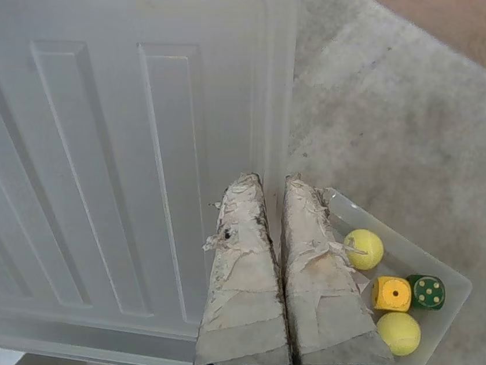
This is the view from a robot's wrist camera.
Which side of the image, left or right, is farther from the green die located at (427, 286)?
left
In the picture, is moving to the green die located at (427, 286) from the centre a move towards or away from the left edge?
away from
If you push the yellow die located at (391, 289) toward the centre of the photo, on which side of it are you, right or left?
right
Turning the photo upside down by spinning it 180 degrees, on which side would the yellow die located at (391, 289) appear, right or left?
left
